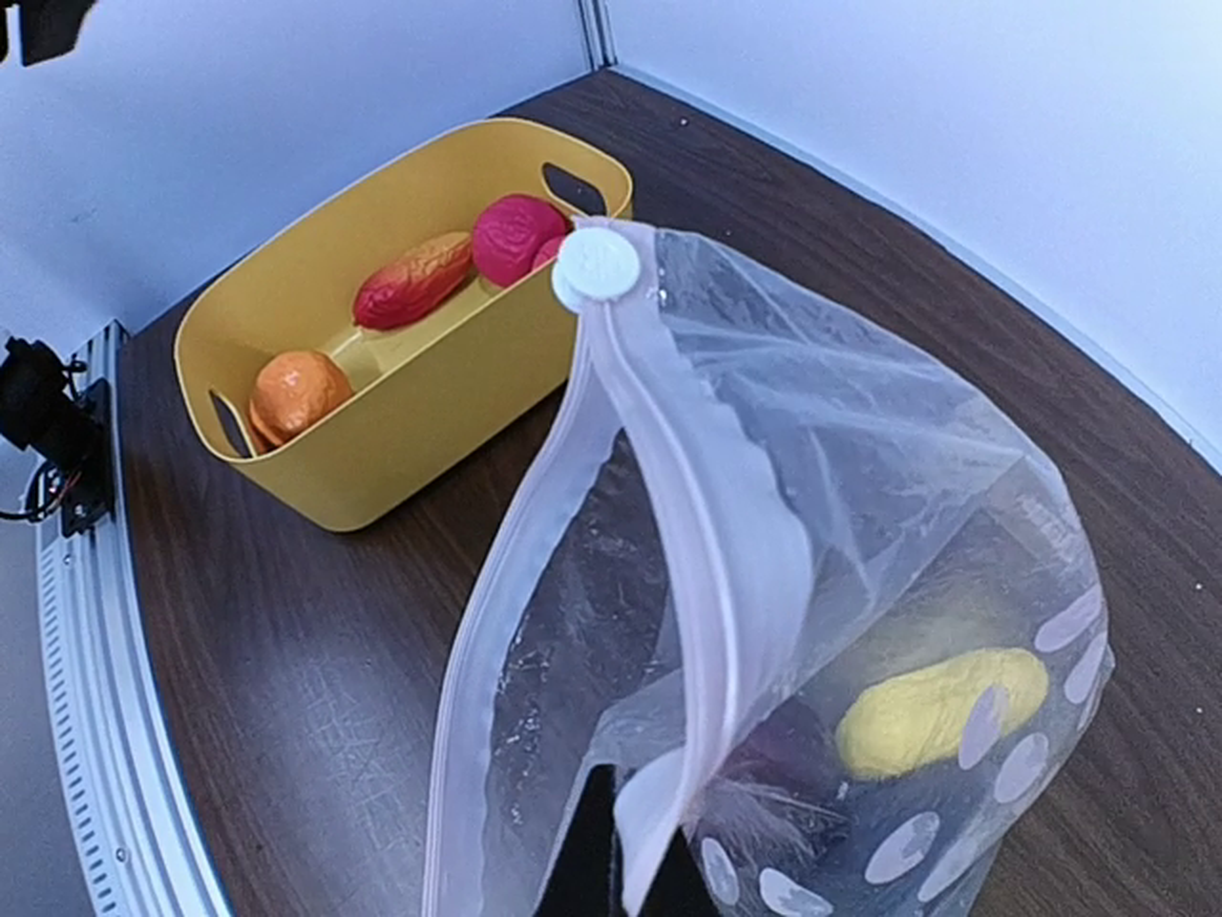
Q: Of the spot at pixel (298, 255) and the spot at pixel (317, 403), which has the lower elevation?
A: spot at pixel (317, 403)
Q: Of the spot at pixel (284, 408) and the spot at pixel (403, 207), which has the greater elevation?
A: spot at pixel (403, 207)
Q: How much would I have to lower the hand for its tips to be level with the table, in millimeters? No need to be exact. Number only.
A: 237
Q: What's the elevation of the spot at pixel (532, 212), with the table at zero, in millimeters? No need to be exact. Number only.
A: 67
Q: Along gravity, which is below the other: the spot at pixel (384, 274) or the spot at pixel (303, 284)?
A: spot at pixel (384, 274)
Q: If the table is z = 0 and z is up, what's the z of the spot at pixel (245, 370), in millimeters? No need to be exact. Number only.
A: 56
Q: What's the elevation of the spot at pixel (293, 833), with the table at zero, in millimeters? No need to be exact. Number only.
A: 0
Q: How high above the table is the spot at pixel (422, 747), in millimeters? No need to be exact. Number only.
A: 0
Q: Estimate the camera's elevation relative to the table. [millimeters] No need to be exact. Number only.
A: 343
